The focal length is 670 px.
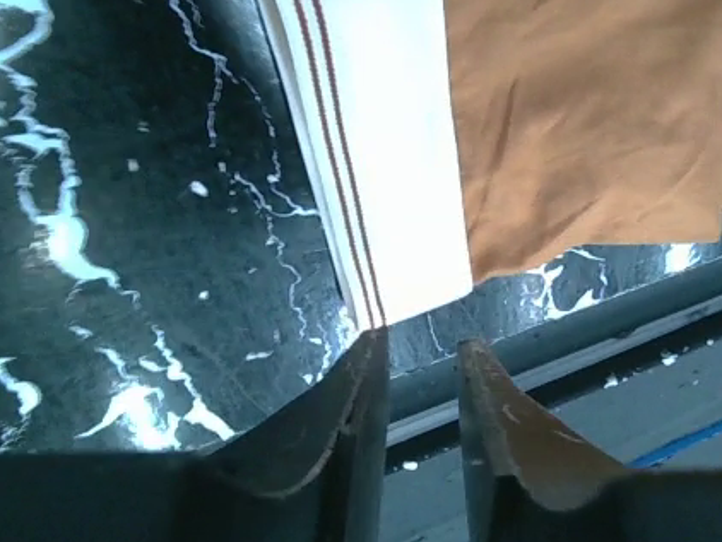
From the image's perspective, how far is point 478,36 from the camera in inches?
6.04

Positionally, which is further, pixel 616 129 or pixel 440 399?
pixel 440 399

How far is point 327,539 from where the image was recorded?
63 mm

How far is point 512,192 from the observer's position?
0.182 meters

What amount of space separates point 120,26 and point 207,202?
4.3 cm

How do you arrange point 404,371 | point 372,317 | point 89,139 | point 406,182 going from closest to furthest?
point 89,139 → point 406,182 → point 372,317 → point 404,371

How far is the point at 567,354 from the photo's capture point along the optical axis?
0.787 ft

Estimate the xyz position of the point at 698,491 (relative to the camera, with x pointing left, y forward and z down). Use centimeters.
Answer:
(-1.7, 3.2, 1.1)

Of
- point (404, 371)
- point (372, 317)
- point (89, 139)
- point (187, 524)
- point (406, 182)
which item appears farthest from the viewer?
point (404, 371)

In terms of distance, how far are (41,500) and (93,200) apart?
13.0 centimetres

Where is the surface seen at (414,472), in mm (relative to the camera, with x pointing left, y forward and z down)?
(-20, 242, 73)

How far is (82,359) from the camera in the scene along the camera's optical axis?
0.175 meters

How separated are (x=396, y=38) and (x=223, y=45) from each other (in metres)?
0.037

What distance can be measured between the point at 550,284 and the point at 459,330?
0.034m

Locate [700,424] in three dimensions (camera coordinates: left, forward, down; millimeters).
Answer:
(-156, 292, 71)

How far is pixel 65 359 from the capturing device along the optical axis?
17.3 cm

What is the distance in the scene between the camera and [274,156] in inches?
6.34

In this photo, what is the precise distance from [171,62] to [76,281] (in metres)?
0.057

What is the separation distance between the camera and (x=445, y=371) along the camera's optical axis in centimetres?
22.2

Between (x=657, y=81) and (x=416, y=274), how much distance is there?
0.088 metres

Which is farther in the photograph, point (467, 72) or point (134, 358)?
point (134, 358)

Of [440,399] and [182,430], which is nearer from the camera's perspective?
[182,430]

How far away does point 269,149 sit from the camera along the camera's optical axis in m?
0.160
